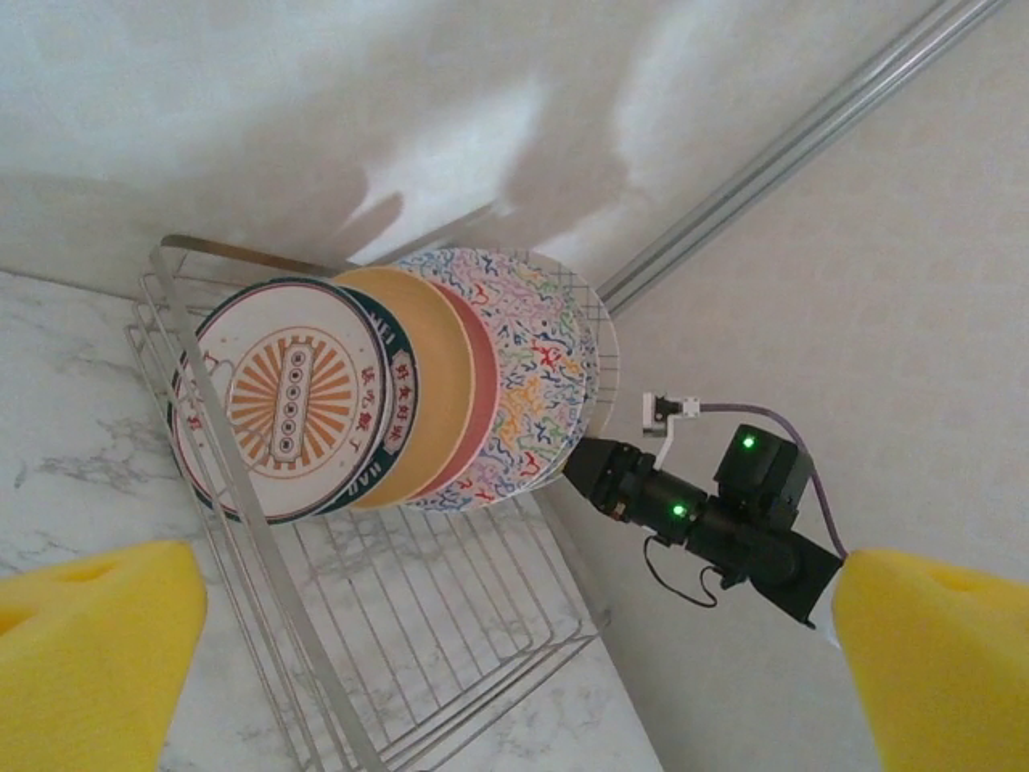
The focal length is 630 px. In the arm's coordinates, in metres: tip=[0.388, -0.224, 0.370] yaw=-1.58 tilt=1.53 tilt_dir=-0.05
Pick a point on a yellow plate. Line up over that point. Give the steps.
Yellow plate: at (434, 328)
Spot straight below the gripper: below the picture
Offset right in the picture ≈ 0.061 m
Offset up in the picture ≈ 0.370 m
Picture right, in the arm's axes = (cos(yaw), sin(yaw)) = (cos(-1.58), sin(-1.58)) = (-0.009, -1.000)
Picture up, in the arm's axes = (-sin(yaw), cos(yaw)) = (1.000, -0.009)
Move = offset right × picture right + offset up × picture up = 0.061 × (-0.009, -1.000) + 0.370 × (1.000, -0.009) = (0.369, -0.064) m
Goal = tip + move = (0.388, -0.224) + (0.369, -0.064) = (0.757, -0.288) m
Distance to move = √(0.369² + (-0.064)²) = 0.375 m
Lined up before the move (within 0.02 m)? 0.375 ≥ 0.02, so no
